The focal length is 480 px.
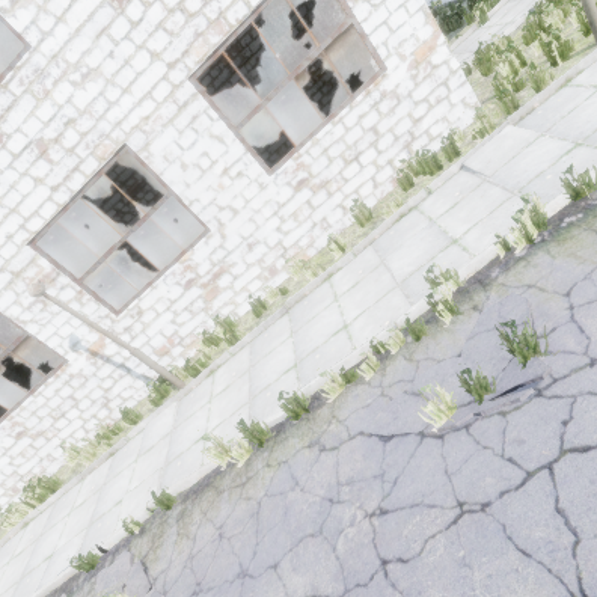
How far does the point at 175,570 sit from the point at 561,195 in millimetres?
6542

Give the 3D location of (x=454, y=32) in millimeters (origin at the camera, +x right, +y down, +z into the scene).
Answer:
(5244, -8607, 17010)

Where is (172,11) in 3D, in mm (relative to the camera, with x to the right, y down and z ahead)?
(-2009, -4615, 8924)

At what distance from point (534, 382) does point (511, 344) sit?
41 cm

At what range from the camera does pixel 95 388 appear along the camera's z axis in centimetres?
1158

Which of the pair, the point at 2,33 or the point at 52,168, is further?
the point at 2,33

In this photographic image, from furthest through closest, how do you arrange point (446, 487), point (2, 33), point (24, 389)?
1. point (24, 389)
2. point (2, 33)
3. point (446, 487)

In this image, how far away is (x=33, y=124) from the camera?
9.43m

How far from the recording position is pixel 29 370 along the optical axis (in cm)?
2163

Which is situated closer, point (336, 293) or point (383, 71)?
point (336, 293)

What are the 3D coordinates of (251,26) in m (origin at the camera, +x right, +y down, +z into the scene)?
(-1.43, -8.66, 17.38)

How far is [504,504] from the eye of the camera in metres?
3.42

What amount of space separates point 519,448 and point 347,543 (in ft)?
5.88

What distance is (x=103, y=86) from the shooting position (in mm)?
9270

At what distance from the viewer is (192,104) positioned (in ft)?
31.0

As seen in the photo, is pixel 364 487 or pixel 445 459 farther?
pixel 364 487

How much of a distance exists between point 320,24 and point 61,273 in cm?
1234

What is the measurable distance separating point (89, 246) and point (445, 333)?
17378 millimetres

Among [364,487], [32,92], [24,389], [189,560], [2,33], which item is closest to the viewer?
[364,487]

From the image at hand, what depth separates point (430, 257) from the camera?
23.1 feet

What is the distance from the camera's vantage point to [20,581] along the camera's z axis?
892cm

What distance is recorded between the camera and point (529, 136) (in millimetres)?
7630

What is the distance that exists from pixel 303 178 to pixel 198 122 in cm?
215
